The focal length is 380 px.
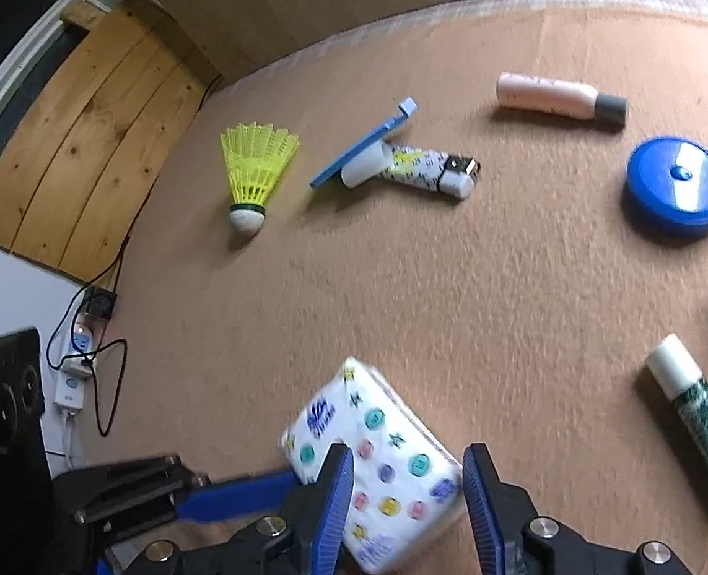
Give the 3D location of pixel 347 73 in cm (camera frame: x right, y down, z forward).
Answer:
(-1.2, -19.8, 31.3)

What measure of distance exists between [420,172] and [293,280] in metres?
0.098

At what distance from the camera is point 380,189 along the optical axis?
0.722ft

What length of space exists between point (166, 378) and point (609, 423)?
31.3cm

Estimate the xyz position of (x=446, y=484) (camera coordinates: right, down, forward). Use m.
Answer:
(0.030, 0.066, 0.113)

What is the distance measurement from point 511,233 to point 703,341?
95 mm

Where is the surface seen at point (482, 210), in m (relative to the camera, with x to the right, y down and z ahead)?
(0.060, -0.038, 0.175)

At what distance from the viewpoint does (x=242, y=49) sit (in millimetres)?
455

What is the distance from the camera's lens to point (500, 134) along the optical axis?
0.613 ft

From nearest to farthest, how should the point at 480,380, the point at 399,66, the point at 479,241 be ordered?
the point at 480,380 → the point at 479,241 → the point at 399,66

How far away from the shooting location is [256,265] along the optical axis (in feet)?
0.868

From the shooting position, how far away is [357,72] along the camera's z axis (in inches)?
11.96

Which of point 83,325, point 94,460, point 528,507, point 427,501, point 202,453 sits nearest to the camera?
point 528,507

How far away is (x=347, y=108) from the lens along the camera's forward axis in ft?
0.928

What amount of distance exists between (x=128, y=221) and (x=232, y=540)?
22.74 inches

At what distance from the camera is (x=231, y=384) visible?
0.770 ft

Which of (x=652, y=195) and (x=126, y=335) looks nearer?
(x=652, y=195)

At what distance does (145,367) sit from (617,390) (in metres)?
0.370

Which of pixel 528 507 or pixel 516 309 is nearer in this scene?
pixel 528 507

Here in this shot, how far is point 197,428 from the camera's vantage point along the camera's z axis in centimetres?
24.1

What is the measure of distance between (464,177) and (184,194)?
0.359 m

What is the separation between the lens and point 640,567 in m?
0.045

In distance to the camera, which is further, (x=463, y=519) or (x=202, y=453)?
(x=202, y=453)
